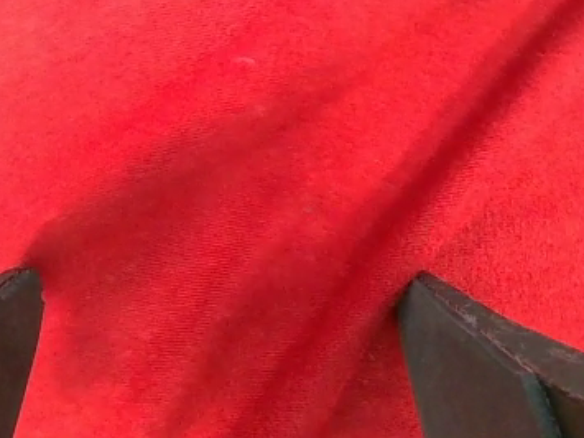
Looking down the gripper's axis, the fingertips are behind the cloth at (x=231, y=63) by 2.7 cm.
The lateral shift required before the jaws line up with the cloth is 0.4 cm to the right.
